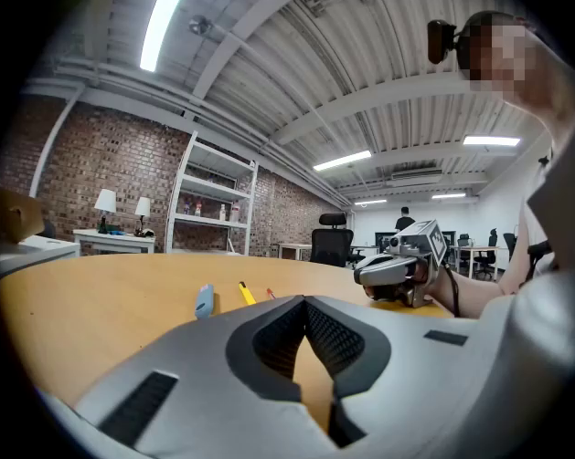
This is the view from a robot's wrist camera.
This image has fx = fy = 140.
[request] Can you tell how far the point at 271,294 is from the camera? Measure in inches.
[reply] 10.4 inches.
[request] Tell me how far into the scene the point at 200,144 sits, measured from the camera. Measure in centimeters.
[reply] Approximately 132.7 centimeters.
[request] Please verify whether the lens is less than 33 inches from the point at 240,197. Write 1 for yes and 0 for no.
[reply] 0
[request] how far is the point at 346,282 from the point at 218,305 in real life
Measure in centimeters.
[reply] About 32.5 centimeters.
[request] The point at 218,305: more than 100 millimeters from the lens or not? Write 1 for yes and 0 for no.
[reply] 1
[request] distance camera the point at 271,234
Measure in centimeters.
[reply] Looks like 302.7 centimeters.
